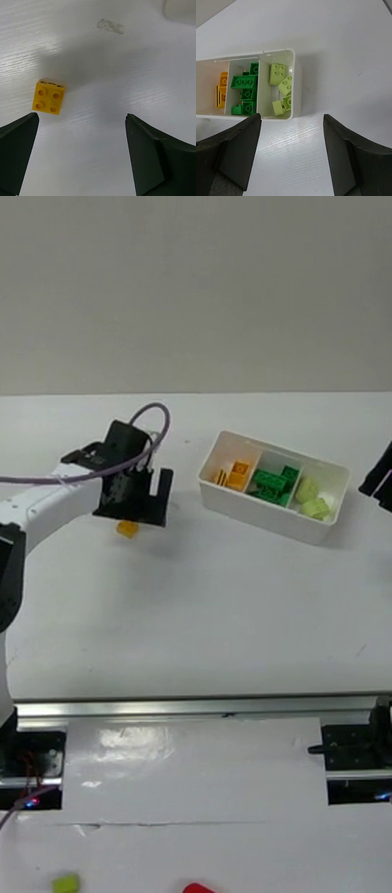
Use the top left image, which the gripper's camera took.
<question>L/R offset to the container at (x=189, y=12) from the tips? Give it in cm. A rough figure will do. Tell me briefly.</question>
<answer>Probably 12 centimetres to the right.</answer>
<question>Would the gripper still be short of the container at (x=189, y=12) after advancing 5.9 centimetres in the direction it points? (yes/no)</question>
<answer>yes</answer>
